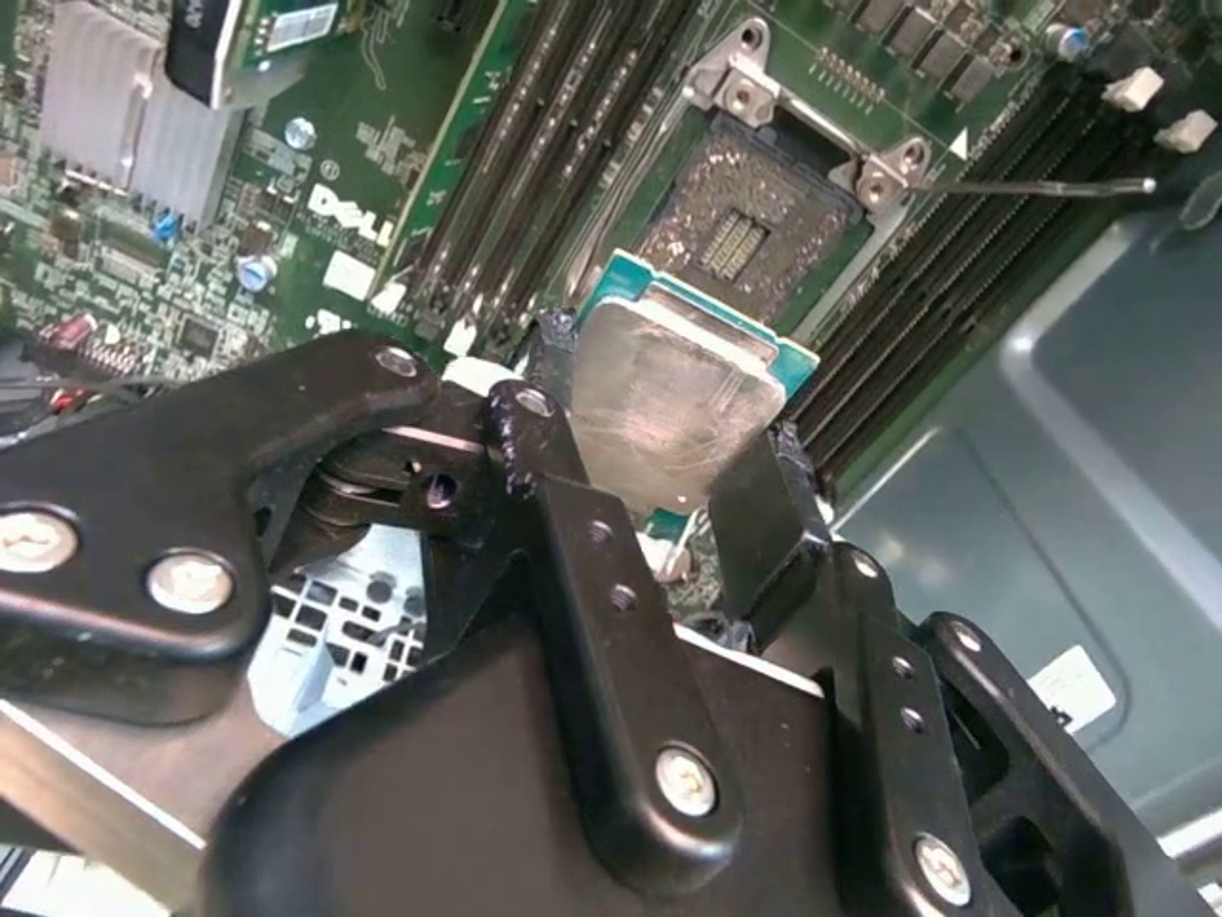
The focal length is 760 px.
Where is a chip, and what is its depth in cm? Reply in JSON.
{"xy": [669, 402], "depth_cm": 14.6}
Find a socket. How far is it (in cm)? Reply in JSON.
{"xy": [762, 209], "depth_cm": 21.5}
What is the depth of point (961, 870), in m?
0.07
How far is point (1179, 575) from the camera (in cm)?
16.2
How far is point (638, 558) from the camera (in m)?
0.09
